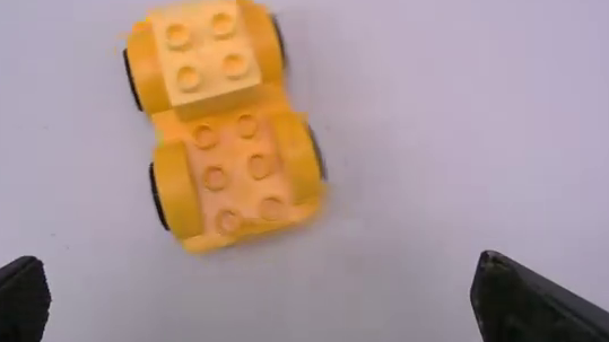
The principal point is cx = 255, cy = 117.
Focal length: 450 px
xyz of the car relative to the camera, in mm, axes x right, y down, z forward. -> (-8, 18, 159)
